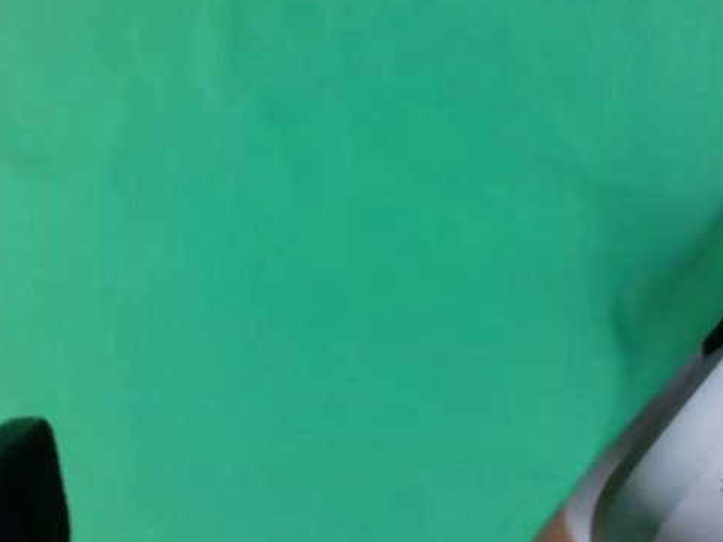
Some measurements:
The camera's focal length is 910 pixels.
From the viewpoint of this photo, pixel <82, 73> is 38.3cm away.
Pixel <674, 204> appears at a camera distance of 36.2cm.
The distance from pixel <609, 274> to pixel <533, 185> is 4.7cm.
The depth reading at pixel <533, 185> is 36.5cm.
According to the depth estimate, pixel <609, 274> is 36.2cm from the camera.
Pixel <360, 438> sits 36.6cm from the camera.
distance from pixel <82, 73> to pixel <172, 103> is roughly 4.0cm
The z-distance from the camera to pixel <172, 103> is 37.9cm.
